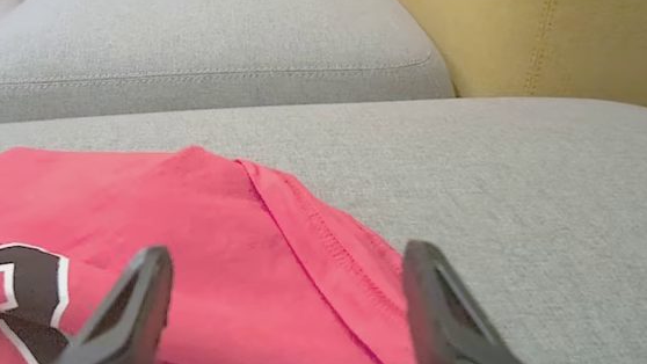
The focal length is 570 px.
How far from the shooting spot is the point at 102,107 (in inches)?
22.14

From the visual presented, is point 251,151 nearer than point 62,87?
Yes

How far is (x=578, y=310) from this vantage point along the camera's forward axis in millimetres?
231

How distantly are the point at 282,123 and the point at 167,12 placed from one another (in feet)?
1.122

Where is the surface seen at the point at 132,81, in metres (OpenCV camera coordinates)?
(-0.192, -0.101, 0.569)

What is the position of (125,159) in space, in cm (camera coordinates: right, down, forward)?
(-9.4, -1.1, 26.8)

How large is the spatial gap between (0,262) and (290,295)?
0.097 metres

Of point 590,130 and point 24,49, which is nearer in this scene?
point 590,130

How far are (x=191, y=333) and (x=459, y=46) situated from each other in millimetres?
566

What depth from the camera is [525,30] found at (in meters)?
0.563

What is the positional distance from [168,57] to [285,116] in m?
0.240

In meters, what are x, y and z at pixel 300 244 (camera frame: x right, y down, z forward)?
(-0.009, 0.023, 0.214)

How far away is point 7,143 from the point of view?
13.63 inches

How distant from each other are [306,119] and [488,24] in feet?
0.996

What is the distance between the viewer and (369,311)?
191 mm

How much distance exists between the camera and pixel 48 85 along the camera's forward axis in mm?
559

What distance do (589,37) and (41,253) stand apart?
509mm

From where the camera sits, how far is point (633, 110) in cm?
45.4

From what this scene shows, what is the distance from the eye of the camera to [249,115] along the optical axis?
400 millimetres

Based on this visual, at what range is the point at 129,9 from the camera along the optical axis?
0.654 metres

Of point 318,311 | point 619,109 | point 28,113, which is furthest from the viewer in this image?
point 28,113

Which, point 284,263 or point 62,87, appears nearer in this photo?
point 284,263

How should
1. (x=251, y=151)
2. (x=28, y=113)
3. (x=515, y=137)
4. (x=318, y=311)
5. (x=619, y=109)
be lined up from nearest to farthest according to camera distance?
1. (x=318, y=311)
2. (x=251, y=151)
3. (x=515, y=137)
4. (x=619, y=109)
5. (x=28, y=113)
